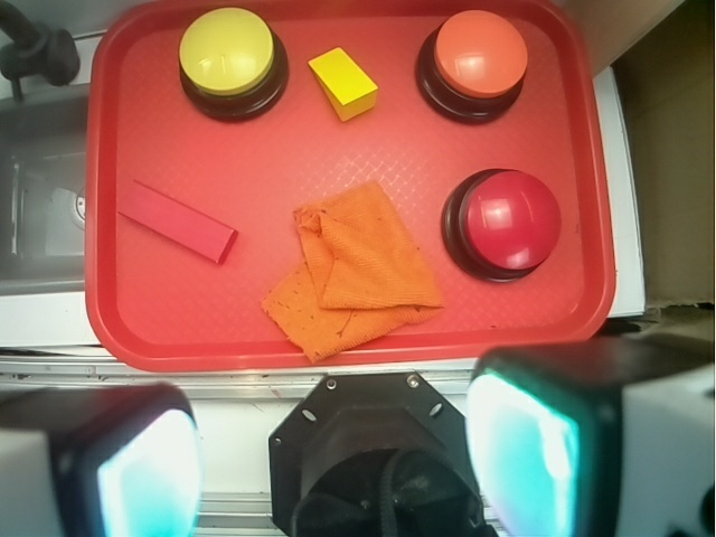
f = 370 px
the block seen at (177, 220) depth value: 12 in.
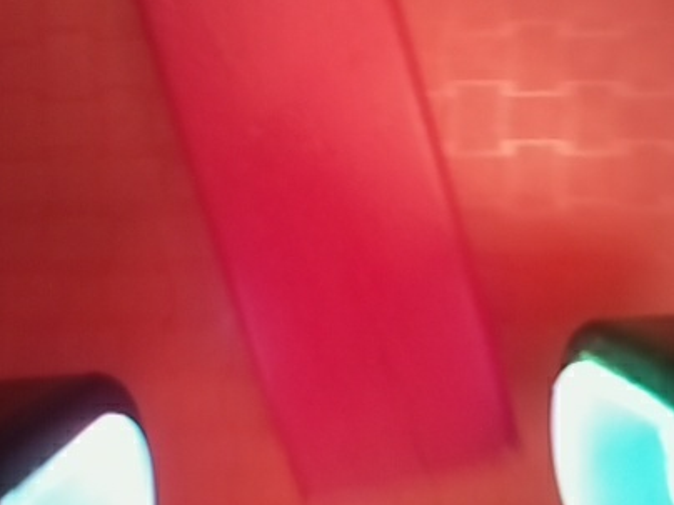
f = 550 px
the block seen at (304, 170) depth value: 4 in.
